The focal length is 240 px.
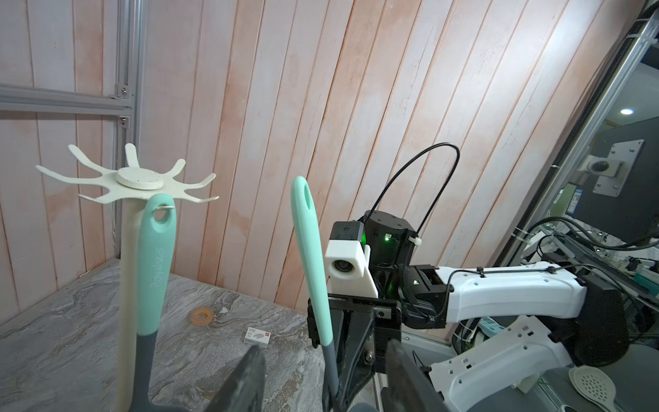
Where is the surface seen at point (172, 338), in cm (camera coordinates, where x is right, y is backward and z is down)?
(-32.4, -49.0, 25.6)

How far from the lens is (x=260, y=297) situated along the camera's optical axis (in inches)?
28.99

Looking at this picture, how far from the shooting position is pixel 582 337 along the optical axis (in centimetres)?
33.9

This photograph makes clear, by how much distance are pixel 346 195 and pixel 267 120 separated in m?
0.267

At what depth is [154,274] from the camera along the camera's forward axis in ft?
0.537

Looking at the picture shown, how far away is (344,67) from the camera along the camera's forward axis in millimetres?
581

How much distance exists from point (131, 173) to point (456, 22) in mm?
671

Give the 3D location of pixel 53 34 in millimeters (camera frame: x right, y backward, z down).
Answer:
(-471, -417, -274)

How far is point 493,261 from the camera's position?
0.683m

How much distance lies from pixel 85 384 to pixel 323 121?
642mm

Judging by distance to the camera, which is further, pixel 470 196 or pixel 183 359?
pixel 470 196

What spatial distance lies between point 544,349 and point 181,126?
822mm

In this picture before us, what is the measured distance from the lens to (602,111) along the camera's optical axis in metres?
0.554

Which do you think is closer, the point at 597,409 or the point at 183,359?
the point at 183,359

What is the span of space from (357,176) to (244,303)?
17.03 inches

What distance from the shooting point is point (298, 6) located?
21.67 inches

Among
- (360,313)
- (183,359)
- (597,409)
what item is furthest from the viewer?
(597,409)

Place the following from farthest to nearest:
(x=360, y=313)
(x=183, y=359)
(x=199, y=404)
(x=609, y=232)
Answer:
(x=609, y=232) > (x=183, y=359) > (x=199, y=404) > (x=360, y=313)

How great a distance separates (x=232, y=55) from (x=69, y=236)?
518 mm

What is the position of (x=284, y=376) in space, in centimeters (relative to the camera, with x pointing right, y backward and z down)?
(-9.4, -49.7, 33.3)

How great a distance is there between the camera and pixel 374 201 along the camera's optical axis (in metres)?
0.659

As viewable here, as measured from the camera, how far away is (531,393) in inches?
26.73

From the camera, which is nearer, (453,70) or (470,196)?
(453,70)
